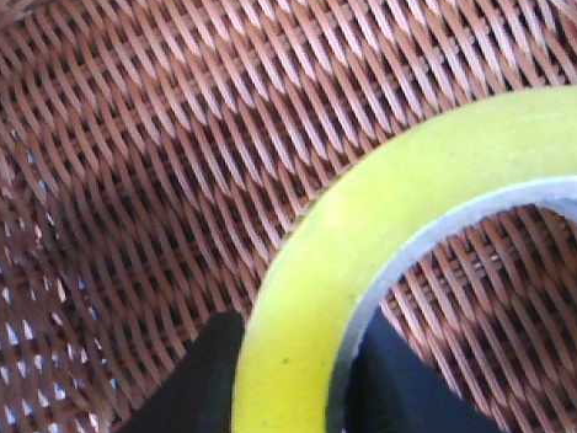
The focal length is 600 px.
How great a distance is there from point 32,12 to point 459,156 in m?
0.166

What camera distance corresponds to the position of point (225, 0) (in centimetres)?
18.8

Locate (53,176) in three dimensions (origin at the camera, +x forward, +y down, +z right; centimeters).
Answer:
(19.6, -1.3, -7.4)

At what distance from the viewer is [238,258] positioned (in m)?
0.188

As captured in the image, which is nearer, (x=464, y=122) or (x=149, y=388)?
(x=464, y=122)

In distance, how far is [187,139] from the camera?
0.618 feet

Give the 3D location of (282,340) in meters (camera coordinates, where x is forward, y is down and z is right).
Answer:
(0.091, 0.018, -0.001)

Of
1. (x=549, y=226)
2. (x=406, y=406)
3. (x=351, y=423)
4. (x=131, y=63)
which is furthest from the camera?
(x=131, y=63)

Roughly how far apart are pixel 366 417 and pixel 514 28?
0.430 ft

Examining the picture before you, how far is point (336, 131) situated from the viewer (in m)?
0.183

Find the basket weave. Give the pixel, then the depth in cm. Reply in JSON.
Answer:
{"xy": [137, 111], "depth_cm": 19.2}

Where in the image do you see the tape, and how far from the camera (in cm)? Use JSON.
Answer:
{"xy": [407, 208], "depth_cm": 8.9}

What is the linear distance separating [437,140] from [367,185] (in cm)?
1.2

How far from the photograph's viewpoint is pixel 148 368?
0.613 ft

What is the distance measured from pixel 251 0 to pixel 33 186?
0.090m

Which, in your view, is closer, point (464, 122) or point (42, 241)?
point (464, 122)

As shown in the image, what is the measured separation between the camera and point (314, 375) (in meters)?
0.090

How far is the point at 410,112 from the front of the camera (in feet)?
0.592

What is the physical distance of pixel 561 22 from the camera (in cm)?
17.3
